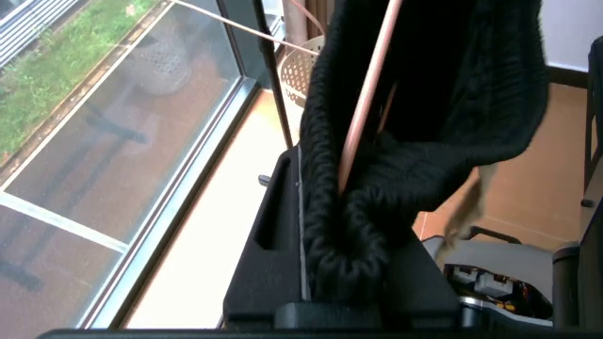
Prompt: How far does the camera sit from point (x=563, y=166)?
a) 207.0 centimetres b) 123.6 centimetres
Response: b

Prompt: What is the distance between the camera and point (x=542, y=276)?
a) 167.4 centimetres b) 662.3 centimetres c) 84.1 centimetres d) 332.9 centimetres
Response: c

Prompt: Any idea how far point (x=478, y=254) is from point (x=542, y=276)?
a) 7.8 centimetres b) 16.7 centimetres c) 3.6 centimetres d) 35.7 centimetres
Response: b

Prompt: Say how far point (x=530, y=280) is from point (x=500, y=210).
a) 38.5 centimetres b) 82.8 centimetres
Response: a

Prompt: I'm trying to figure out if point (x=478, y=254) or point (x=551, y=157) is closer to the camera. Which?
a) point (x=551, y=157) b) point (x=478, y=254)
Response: b

